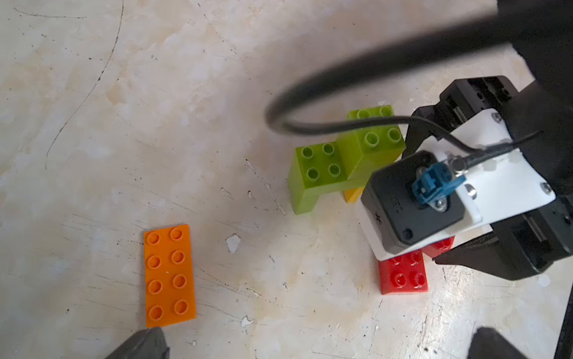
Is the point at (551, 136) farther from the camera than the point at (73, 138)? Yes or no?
no
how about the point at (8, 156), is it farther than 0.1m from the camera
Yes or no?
yes
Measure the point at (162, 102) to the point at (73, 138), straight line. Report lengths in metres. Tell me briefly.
Roughly 0.075m in a straight line.
